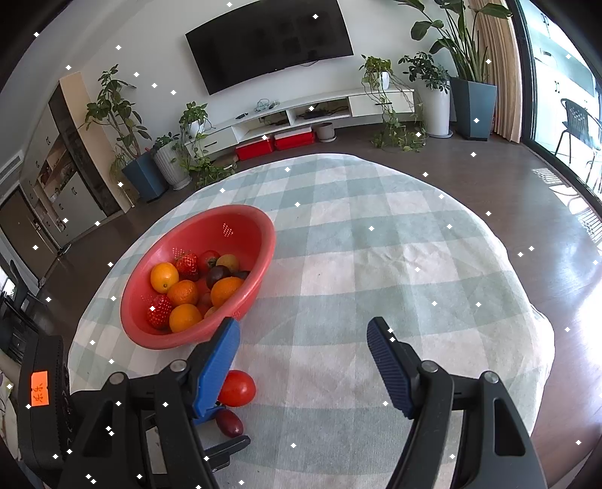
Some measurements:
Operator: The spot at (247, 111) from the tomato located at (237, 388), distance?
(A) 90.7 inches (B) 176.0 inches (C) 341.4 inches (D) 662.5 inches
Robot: A
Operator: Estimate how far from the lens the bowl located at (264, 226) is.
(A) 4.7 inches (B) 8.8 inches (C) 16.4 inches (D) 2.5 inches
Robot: B
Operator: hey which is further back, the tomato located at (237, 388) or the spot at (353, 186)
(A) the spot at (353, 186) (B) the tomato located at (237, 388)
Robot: A
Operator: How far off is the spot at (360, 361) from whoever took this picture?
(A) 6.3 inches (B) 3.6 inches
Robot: A
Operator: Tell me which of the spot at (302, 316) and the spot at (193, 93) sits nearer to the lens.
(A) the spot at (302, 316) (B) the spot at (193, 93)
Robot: A
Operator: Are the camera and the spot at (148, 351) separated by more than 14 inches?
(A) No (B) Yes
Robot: A
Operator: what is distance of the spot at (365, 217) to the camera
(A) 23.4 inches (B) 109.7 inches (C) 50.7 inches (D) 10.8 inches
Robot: D
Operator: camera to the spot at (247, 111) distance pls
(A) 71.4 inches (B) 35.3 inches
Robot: A
